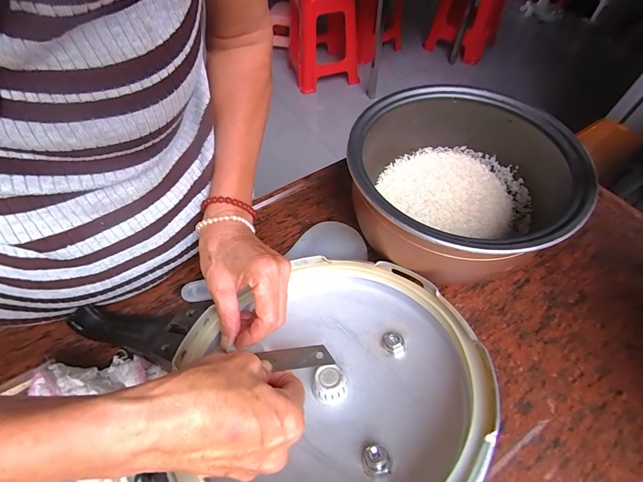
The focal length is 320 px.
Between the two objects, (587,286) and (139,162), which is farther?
(587,286)

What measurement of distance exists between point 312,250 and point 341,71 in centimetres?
166.7

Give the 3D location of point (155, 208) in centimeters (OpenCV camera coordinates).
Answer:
(-13.7, -2.7, 26.6)

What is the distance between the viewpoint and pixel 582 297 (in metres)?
0.316

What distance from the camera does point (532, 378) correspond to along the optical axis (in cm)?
27.8

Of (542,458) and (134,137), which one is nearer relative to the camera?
(134,137)

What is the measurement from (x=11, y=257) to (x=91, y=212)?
64mm

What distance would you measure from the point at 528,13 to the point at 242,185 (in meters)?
2.099

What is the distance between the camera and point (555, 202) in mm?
299

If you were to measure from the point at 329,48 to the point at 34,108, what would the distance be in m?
2.019

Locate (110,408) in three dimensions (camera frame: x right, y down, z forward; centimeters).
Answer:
(-9.3, 7.4, 14.2)

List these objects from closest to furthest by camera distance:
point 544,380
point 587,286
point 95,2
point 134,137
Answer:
point 95,2, point 134,137, point 544,380, point 587,286

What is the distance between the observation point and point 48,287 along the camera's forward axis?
0.840 feet

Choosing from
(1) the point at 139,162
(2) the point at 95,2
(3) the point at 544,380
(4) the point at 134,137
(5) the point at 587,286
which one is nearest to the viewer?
(2) the point at 95,2

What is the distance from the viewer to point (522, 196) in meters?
0.343

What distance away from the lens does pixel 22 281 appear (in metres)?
0.247

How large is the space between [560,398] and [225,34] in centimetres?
42.5

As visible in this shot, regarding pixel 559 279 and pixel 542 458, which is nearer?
pixel 542 458

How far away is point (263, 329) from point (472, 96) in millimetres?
301

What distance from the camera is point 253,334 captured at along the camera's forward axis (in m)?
0.253

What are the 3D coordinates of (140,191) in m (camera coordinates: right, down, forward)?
(-0.141, -0.039, 0.252)

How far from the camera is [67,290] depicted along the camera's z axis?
265 mm

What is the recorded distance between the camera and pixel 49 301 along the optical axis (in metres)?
0.272
